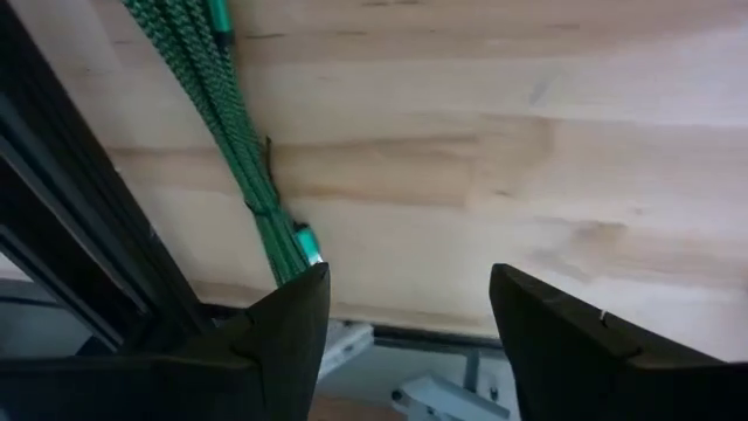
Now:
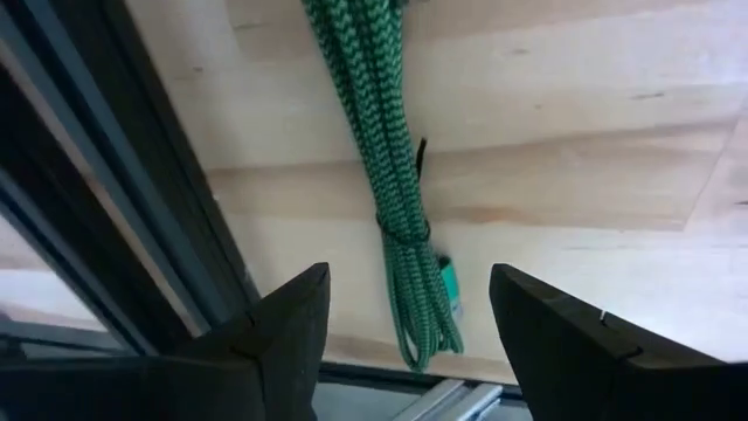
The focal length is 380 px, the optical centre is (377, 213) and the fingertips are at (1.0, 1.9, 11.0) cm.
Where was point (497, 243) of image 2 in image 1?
[339, 213]
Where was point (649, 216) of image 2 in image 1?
[439, 198]
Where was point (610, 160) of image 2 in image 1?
[405, 158]
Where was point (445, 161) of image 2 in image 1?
[288, 151]
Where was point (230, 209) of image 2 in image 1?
[131, 180]
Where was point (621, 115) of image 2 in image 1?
[405, 127]
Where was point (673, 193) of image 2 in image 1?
[451, 182]
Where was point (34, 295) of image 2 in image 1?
out of view
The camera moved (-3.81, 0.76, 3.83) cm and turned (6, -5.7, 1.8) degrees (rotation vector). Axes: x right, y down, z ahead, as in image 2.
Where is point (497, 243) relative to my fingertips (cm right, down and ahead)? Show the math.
In image 1: (339, 213)
Lens distortion: small
Corrected for the turn = (339, 213) rotated by (-6, 5.7, -1.8) degrees = (377, 253)
Disparity in x = 377 - 497 = -120 px
Pixels from centre = 377 - 377 = 0 px
Depth = (focal length · move right - pixels from centre · move ahead) / disparity = (380 · (-3.81) - 0 · 3.83) / (-120) = (-1447.8 - 0) / (-120) = -1447.8 / (-120) = 12.1 cm
Right of the camera = (x - centre x) · depth / focal length = (497 - 377) · 12.1 / 380 = 3.8 cm
Down from the camera = (y - centre y) · depth / focal length = (243 - 213) · 12.1 / 380 = 1.0 cm
Offset = (right, down, depth) - fingertips = (3.8, 1.0, 12.1) - (1.0, 1.9, 11.0) = (2.8, -0.9, 1.1) cm
Between the fingers? maybe
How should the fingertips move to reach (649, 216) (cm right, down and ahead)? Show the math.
In image 1: (439, 198)
Lens distortion: small
Corrected for the turn = (439, 198) rotated by (-6, 5.7, -1.8) degrees = (479, 235)
Disparity in x = 479 - 649 = -170 px
Pixels from centre = 479 - 377 = 102 px
Depth = (focal length · move right - pixels from centre · move ahead) / disparity = (380 · (-3.81) - 102 · 3.83) / (-170) = (-1447.8 - 390.66) / (-170) = -1838.46 / (-170) = 10.8 cm
Right of the camera = (x - centre x) · depth / focal length = (649 - 377) · 10.8 / 380 = 7.7 cm
Down from the camera = (y - centre y) · depth / focal length = (216 - 213) · 10.8 / 380 = 0.1 cm
Offset = (right, down, depth) - fingertips = (7.7, 0.1, 10.8) - (1.0, 1.9, 11.0) = (6.7, -1.8, -0.2) cm
Between the fingers? no
